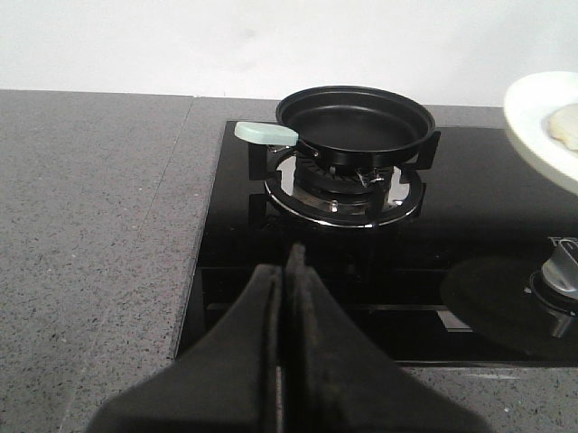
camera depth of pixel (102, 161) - 538 mm
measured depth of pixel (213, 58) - 696 mm
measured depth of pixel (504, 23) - 676 mm
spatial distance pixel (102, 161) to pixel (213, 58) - 258 mm
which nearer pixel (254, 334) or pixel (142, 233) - pixel (254, 334)
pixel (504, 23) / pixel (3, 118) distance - 743 mm
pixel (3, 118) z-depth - 623 mm
